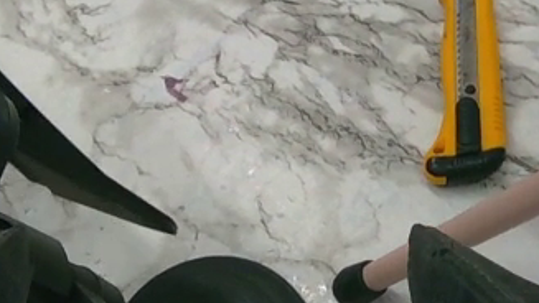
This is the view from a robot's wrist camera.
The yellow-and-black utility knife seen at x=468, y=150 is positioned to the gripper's right.
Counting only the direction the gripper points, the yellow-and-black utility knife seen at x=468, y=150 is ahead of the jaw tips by 125mm.
